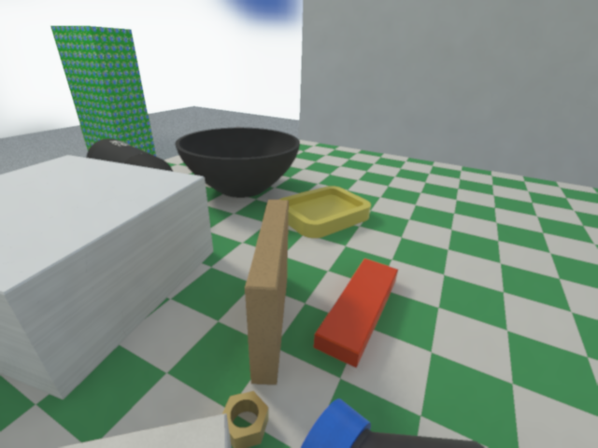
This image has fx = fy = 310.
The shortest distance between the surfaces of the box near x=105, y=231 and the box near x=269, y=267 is 5.8 centimeters.
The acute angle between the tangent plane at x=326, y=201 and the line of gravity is 89 degrees.
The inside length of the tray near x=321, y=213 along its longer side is 7.2 centimeters.
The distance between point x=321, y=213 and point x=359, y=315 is 14.9 centimeters.
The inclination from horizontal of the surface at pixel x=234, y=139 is 67 degrees.
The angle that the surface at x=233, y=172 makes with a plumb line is 23 degrees.
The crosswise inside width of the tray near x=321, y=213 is 5.3 centimeters.
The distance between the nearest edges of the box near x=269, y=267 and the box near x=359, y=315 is 2.0 centimeters.
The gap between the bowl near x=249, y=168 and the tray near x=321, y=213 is 2.5 centimeters.
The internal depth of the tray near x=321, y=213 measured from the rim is 0.8 centimeters.
